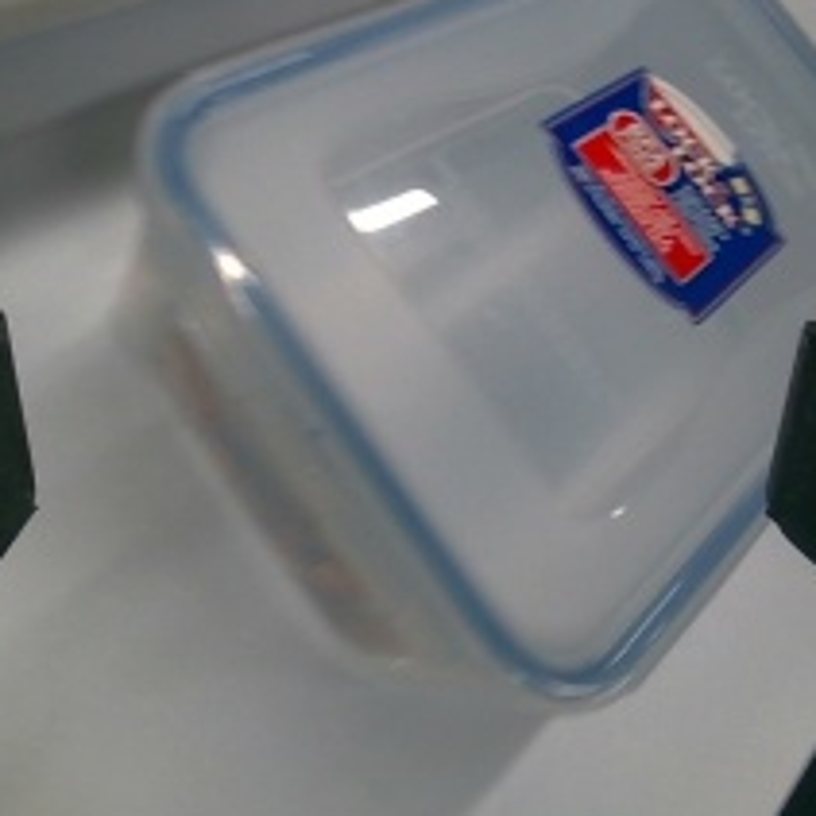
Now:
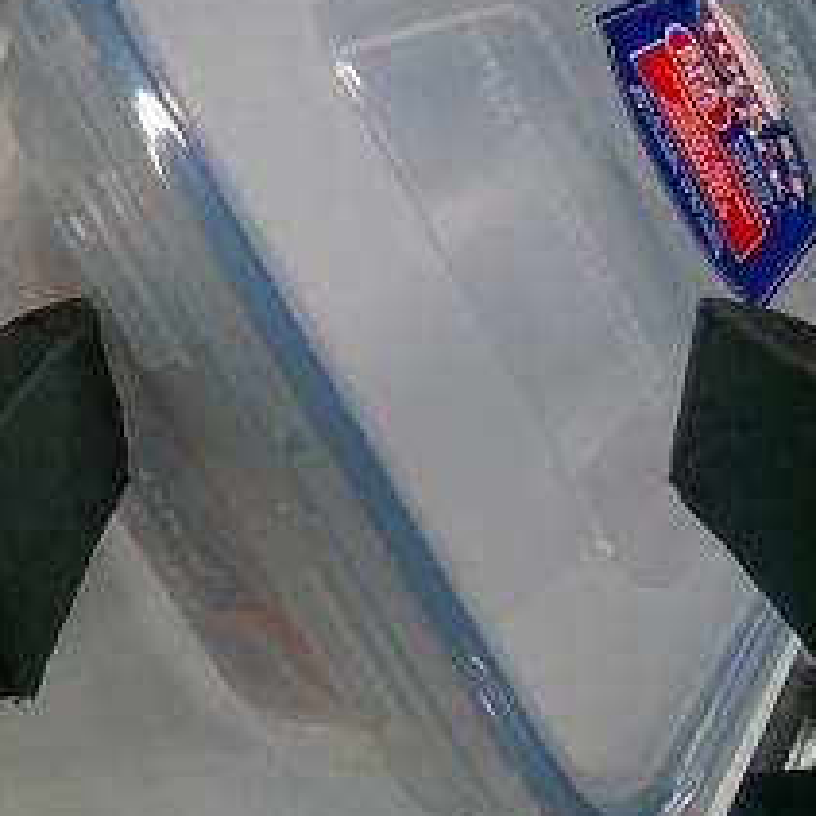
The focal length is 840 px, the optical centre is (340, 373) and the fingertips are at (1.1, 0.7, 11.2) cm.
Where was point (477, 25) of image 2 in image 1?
[438, 149]
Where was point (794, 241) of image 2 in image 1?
[747, 259]
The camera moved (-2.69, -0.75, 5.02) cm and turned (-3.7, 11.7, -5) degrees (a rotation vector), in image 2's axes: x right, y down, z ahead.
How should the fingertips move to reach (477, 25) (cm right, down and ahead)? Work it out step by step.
In image 1: (438, 149)
Lens distortion: small
Without the rotation = (438, 149) rotated by (3.7, -11.7, 5) degrees = (288, 93)
Parallax in x = 288 - 477 = -189 px
Pixels from centre = 288 - 340 = -52 px
Depth = (focal length * move right - pixels from centre * move ahead) / parallax = (840 * (-2.69) - (-52) * 5.02) / (-189) = (-2259.6 - (-261.04)) / (-189) = -1998.56 / (-189) = 10.6 cm
Right of the camera = (x - centre x) * depth / focal length = (477 - 340) * 10.6 / 840 = 1.7 cm
Down from the camera = (y - centre y) * depth / focal length = (25 - 373) * 10.6 / 840 = -4.4 cm
From the fingertips = (right, down, depth) - fingertips = (1.7, -4.4, 10.6) - (1.1, 0.7, 11.2) = (0.6, -5.1, -0.6) cm
Between the fingers? no
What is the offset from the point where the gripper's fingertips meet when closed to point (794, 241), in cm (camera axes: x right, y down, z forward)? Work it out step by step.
In image 1: (747, 259)
Lens distortion: small
Without the rotation = (747, 259) rotated by (3.7, -11.7, 5) degrees = (564, 240)
Parallax in x = 564 - 794 = -230 px
Pixels from centre = 564 - 340 = 224 px
Depth = (focal length * move right - pixels from centre * move ahead) / parallax = (840 * (-2.69) - 224 * 5.02) / (-230) = (-2259.6 - 1124.48) / (-230) = -3384.08 / (-230) = 14.7 cm
Right of the camera = (x - centre x) * depth / focal length = (794 - 340) * 14.7 / 840 = 7.9 cm
Down from the camera = (y - centre y) * depth / focal length = (241 - 373) * 14.7 / 840 = -2.3 cm
From the fingertips = (right, down, depth) - fingertips = (7.9, -2.3, 14.7) - (1.1, 0.7, 11.2) = (6.8, -3.0, 3.5) cm
Between the fingers? no
